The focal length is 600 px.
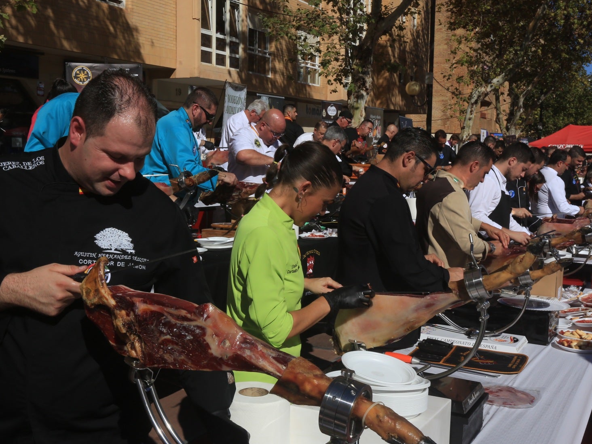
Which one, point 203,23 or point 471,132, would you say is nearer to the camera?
point 203,23

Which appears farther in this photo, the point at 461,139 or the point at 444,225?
the point at 461,139

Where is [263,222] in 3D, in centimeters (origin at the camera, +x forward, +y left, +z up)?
(232, 13, 0)

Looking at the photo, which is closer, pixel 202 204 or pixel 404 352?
pixel 404 352

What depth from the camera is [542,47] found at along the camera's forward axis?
25394 mm

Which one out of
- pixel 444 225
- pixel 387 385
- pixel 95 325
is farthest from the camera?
pixel 444 225

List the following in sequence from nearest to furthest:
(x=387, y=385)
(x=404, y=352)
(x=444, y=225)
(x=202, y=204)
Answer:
(x=387, y=385) → (x=404, y=352) → (x=444, y=225) → (x=202, y=204)

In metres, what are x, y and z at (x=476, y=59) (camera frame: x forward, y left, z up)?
(24.77, -7.42, 6.69)

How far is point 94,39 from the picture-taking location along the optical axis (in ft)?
46.2

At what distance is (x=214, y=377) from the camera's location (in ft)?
5.18

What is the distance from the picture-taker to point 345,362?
2.03 metres

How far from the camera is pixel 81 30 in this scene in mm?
13734

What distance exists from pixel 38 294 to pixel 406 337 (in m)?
2.13

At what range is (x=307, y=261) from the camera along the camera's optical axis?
16.8 ft

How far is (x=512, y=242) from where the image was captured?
5196 mm

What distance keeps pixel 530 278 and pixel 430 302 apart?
51 cm

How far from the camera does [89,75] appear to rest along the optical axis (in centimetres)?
949

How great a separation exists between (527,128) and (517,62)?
20843 mm

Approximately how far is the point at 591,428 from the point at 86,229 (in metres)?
4.49

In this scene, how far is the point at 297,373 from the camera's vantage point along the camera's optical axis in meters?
1.13

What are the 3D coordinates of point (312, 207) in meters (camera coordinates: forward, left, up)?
(2.48, -0.07, 0.06)

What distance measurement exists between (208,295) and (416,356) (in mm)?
1394

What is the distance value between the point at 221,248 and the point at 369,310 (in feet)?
7.73
